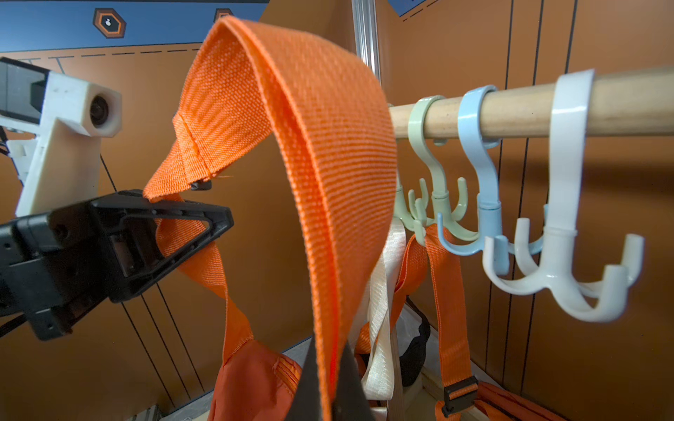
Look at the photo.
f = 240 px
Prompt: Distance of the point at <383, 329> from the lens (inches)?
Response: The depth of the point at <383, 329> is 10.4 in.

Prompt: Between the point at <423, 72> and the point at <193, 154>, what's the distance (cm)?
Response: The actual distance between the point at <423, 72> and the point at <193, 154> is close to 51.9 cm.

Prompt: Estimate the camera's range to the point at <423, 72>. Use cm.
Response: From where the picture was taken, the point at <423, 72> is about 50.5 cm away.

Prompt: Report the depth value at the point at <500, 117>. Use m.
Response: The range from the camera to the point at <500, 117> is 0.152 m.

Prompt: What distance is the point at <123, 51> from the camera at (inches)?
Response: From the lens, the point at <123, 51> is about 17.0 in away.

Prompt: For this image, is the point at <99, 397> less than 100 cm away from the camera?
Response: Yes

